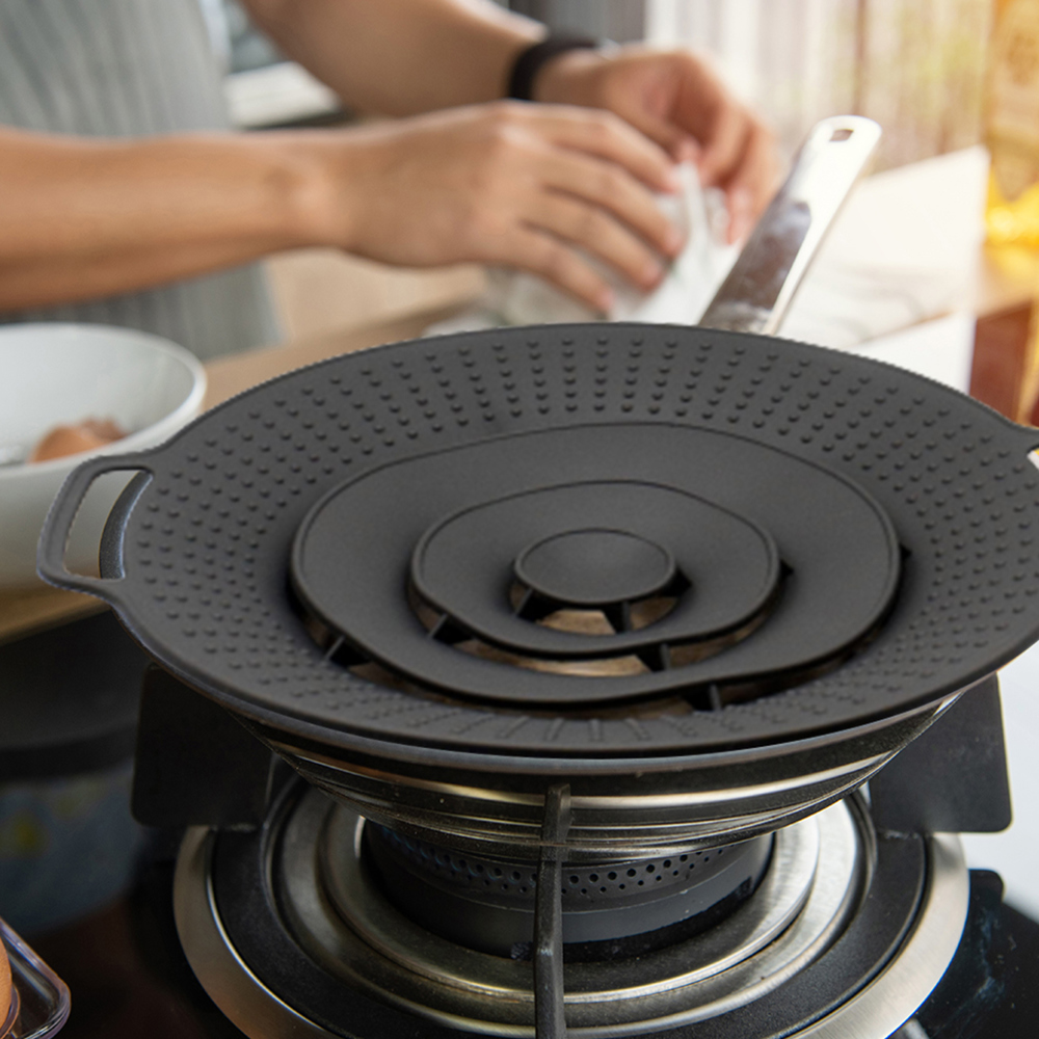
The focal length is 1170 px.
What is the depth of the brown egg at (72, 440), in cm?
68.8
